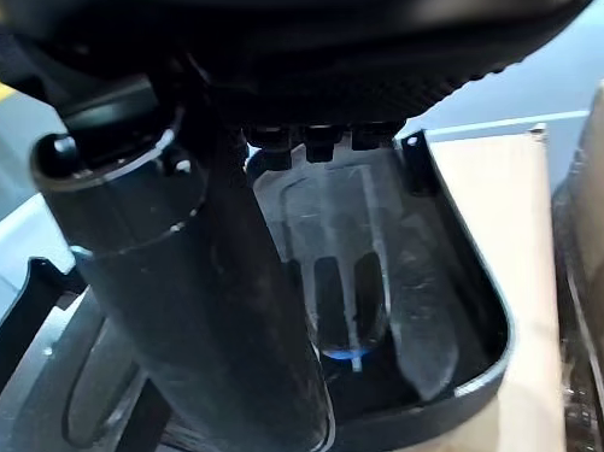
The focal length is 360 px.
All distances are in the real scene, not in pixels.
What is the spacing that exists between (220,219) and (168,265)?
1.1 cm

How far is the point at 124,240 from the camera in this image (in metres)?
0.055

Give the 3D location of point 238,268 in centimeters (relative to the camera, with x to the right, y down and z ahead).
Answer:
(-1.2, 0.8, 6.5)

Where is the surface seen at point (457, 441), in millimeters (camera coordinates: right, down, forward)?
(61, 85, 140)

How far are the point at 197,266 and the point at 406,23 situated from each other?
0.047m

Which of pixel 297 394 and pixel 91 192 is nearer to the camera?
pixel 91 192

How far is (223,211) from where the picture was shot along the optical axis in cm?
6.2

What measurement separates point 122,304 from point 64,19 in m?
0.042

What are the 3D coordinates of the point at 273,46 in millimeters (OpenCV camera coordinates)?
(-4, -26, 55)

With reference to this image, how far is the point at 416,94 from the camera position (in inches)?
2.53

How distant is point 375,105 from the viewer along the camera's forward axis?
0.066 metres

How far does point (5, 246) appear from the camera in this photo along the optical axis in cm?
24.6

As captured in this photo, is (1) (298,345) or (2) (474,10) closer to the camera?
(2) (474,10)

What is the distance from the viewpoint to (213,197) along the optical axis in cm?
6.0

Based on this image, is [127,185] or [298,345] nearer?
[127,185]

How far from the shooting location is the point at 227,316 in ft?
0.215

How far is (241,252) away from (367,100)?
0.034m

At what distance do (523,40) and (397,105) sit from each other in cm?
2.0

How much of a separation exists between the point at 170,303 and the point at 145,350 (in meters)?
0.012

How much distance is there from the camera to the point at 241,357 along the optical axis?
0.227 ft

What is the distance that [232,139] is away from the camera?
2.60 inches
